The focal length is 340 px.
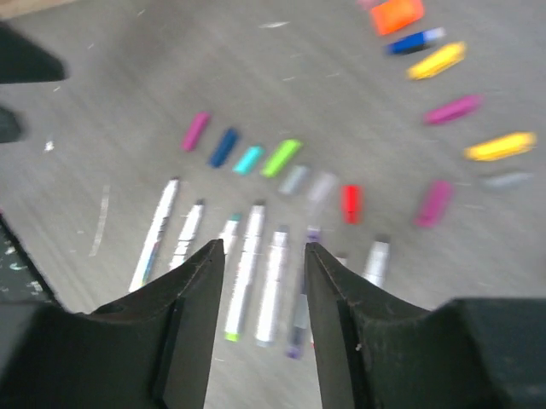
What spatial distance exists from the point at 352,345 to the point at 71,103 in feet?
1.417

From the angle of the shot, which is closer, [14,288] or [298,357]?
[298,357]

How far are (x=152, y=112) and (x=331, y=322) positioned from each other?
1.099ft

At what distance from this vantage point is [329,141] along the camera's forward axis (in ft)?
1.031

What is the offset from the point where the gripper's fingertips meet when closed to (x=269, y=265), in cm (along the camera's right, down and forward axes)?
(0.3, 3.6, 16.7)

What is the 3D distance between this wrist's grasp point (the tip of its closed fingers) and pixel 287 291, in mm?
173

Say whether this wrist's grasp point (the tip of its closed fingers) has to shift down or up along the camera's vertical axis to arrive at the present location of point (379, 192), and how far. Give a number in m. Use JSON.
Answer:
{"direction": "up", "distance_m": 0.032}

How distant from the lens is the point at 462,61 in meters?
0.293

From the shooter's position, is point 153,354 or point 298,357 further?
point 298,357

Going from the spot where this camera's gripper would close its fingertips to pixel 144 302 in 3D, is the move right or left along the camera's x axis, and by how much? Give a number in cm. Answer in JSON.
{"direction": "left", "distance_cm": 2.7}

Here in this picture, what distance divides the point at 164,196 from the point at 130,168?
5.3 centimetres

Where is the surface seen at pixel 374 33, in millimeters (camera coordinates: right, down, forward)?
(100, -165, 313)

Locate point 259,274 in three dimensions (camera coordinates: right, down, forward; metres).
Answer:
(-0.008, 0.063, 0.318)

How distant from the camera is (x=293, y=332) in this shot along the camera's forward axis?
303mm

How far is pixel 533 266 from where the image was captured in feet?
0.875

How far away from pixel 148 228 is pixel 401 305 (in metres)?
0.315

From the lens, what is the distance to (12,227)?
394mm

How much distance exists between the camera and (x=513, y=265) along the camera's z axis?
0.886 ft

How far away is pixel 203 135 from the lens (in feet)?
1.130

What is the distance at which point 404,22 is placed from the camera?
300 millimetres

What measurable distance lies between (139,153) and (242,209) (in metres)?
0.133

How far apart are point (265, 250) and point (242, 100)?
15.2 cm

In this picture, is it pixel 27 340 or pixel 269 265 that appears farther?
pixel 269 265

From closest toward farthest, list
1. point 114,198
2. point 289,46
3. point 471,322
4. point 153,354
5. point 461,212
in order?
point 471,322
point 153,354
point 461,212
point 289,46
point 114,198

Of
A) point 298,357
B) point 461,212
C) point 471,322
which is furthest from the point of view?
point 298,357

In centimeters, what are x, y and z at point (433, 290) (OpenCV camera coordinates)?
(14.0, 7.0, 28.2)

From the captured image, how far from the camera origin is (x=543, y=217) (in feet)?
0.879
